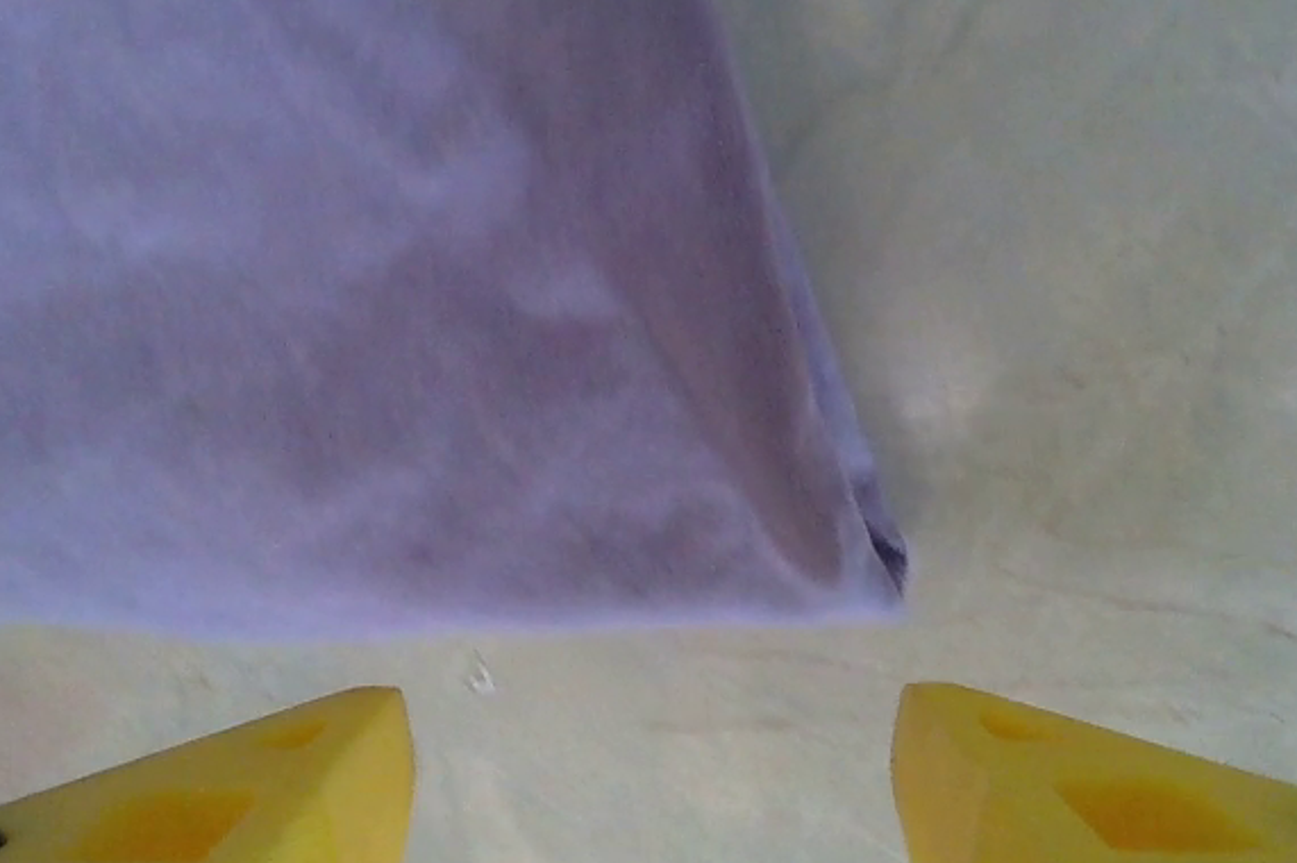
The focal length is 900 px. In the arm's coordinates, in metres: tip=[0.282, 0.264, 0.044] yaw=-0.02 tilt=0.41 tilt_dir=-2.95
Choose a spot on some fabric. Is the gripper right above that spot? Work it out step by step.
Fabric: pixel (364, 296)
Going straight down, the gripper lands at: (717, 593)
Offset right in the picture ≈ -0.046 m
Offset up in the picture ≈ 0.033 m
Picture right, in the arm's axes = (cos(yaw), sin(yaw)) = (cos(-0.02), sin(-0.02)) = (1.000, -0.020)
Picture up, in the arm's axes = (-sin(yaw), cos(yaw)) = (0.020, 1.000)
Move = offset right × picture right + offset up × picture up = -0.046 × (1.000, -0.020) + 0.033 × (0.020, 1.000) = (-0.045, 0.034) m
Goal = tip + move = (0.282, 0.264) + (-0.045, 0.034) = (0.237, 0.298) m
Length of the move = √((-0.045)² + 0.034²) = 0.056 m
Lined up (within 0.02 m)? 0.056 ≥ 0.02, so no
